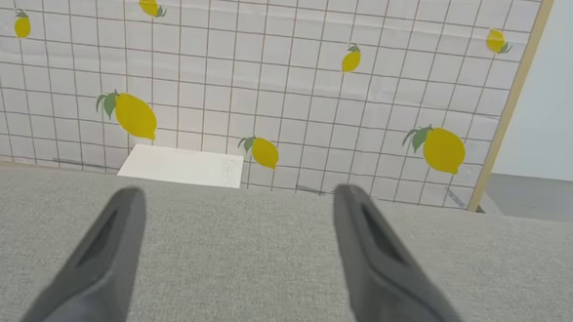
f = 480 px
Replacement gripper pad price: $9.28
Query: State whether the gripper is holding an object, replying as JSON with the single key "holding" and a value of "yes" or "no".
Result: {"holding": "no"}
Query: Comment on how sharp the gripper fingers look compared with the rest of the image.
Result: The gripper fingers are blurred and out of focus, while the background is noticeably sharper.
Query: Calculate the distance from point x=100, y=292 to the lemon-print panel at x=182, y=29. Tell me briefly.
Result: Straight-line distance, point x=100, y=292 to the lemon-print panel at x=182, y=29: 801 mm.
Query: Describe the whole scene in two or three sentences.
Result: A plain grey surface fills the lower part of the view, with two blurry dark gripper fingers reaching in from the bottom edge. Behind it stands a white backdrop with a dark grid and yellow lemons with green leaves. A flat white rectangular item lies at the far edge of the surface, near the backdrop.
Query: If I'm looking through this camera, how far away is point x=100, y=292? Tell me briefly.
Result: The camera sees point x=100, y=292 at a depth of 74 mm.
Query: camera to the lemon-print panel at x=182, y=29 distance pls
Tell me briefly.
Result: In this image, the depth of the lemon-print panel at x=182, y=29 is roughly 818 mm.
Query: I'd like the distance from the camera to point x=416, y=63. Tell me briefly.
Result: The distance between the lens and point x=416, y=63 is 867 mm.
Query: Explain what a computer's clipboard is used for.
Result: It temporarily holds copied or cut data so that it can be pasted somewhere else.
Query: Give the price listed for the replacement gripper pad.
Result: $9.28
